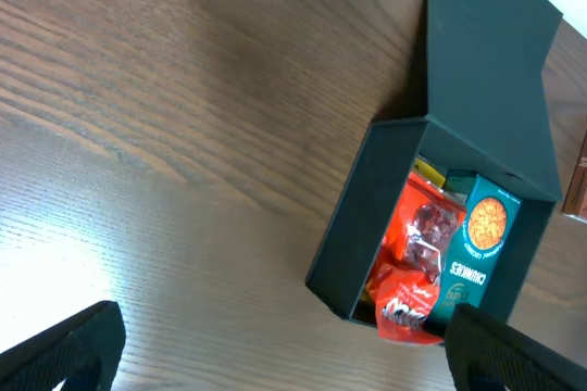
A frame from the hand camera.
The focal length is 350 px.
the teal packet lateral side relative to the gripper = Right
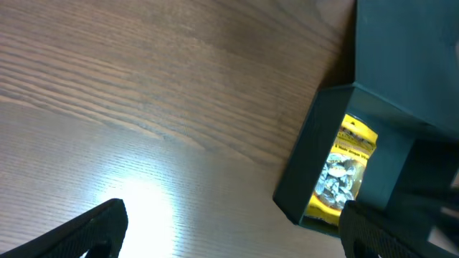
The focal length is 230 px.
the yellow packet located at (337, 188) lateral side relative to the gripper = Right
